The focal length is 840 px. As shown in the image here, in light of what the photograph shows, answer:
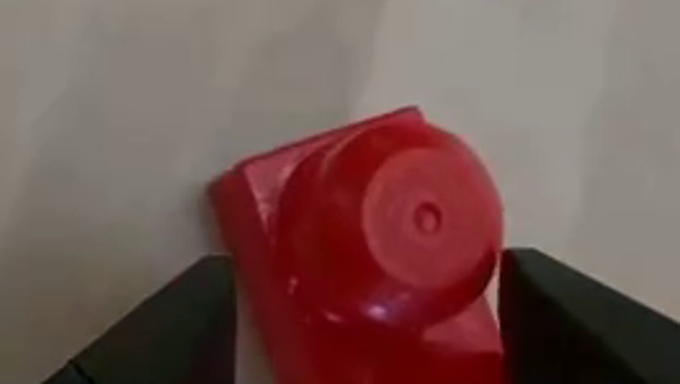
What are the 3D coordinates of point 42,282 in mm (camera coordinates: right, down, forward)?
(-45, 13, 123)

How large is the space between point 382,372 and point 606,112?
0.080 m

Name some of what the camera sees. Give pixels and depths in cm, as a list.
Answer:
- red block [382,282]: 10.1 cm

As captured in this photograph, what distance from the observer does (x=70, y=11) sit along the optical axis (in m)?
0.129

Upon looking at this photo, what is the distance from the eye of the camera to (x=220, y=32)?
0.452 feet

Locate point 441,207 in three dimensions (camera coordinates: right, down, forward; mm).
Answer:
(12, 2, 104)

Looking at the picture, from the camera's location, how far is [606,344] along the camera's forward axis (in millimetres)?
81

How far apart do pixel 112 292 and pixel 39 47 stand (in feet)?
0.130

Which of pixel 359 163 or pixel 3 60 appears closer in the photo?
pixel 359 163

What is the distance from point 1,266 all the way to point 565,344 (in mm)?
81

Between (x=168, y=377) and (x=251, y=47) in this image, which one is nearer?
(x=168, y=377)

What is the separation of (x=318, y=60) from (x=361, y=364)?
0.056 metres

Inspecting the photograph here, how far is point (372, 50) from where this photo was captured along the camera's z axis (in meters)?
0.147

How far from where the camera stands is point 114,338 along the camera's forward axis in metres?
0.080

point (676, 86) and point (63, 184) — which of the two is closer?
point (63, 184)

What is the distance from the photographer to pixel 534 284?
0.098 m

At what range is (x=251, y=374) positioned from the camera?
5.21 inches

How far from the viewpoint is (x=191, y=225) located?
0.434ft
